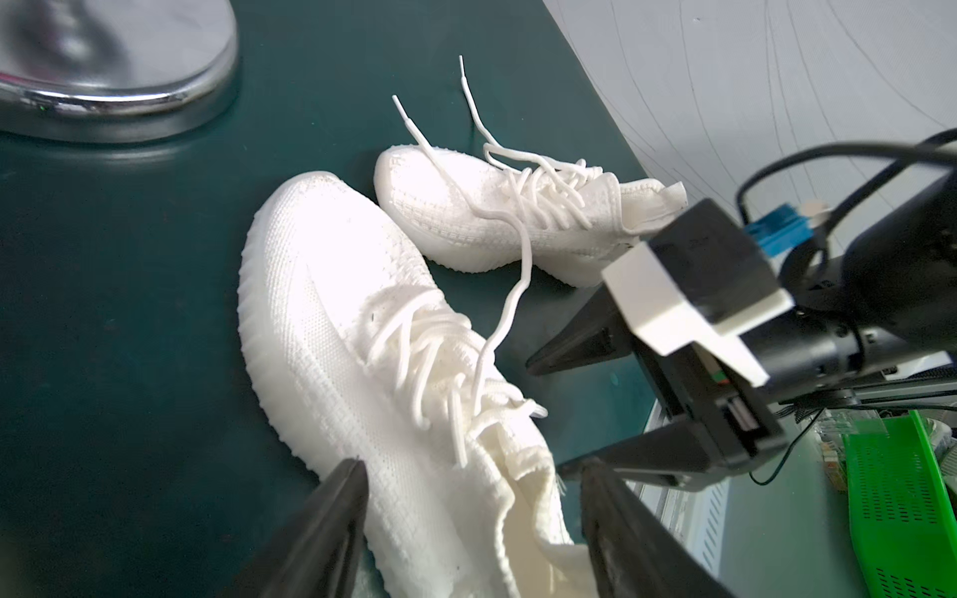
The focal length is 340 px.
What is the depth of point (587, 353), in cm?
21.1
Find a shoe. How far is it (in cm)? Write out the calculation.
Pixel: (370, 368)
Edges: (279, 436), (496, 370)
Span in the image = sqrt((496 - 279)**2 + (436 - 370)**2) = 227 px
True span ~ 9.6 cm
Depth = focal length * true span / span in the image = 340 * 9.6 / 227 = 14.4 cm
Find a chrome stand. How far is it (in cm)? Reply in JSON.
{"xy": [117, 71], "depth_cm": 14.1}
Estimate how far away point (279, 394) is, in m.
0.139
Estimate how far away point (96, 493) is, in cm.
11.4
